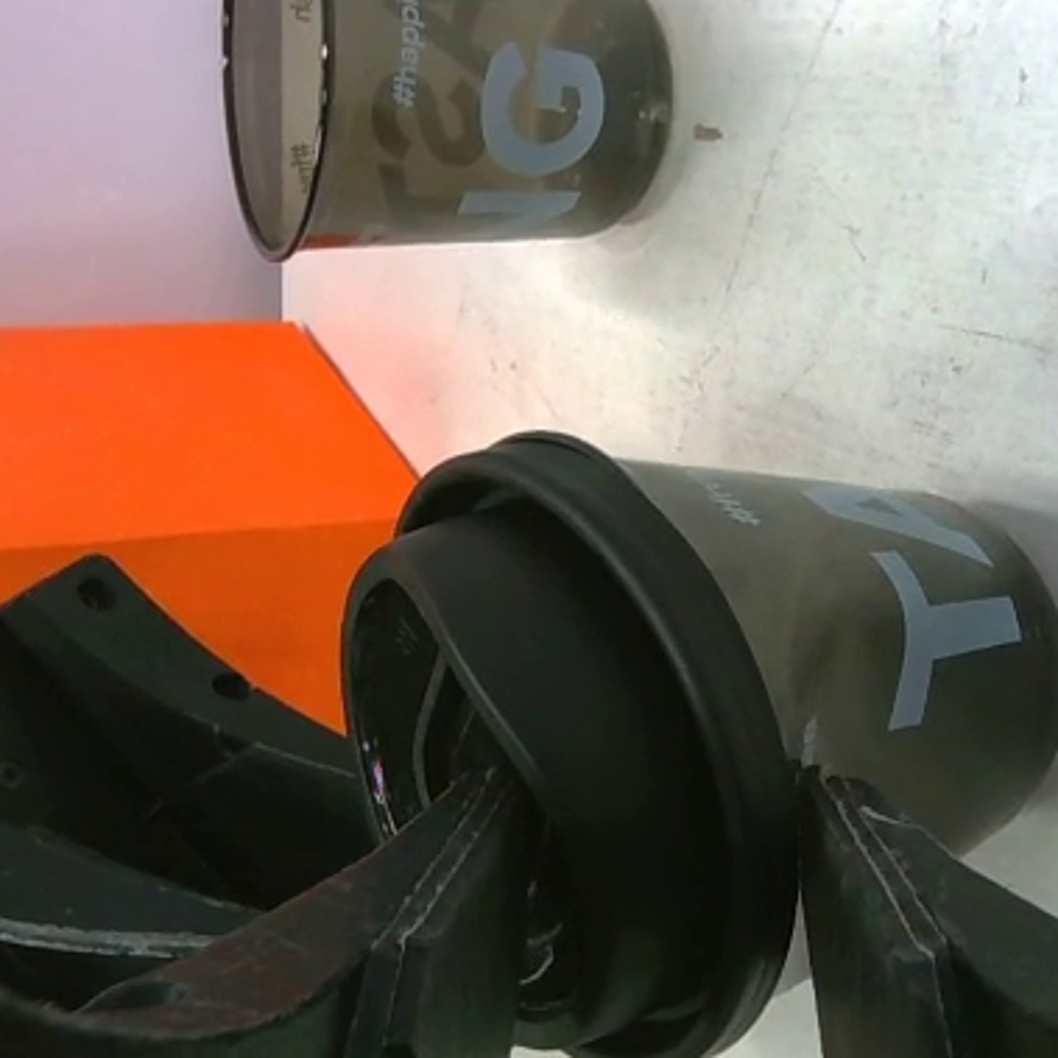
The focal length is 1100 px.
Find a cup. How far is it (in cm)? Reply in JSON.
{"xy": [411, 93], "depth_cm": 22.7}
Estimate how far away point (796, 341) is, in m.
0.247
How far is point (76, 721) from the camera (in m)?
0.215
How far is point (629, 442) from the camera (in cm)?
31.1
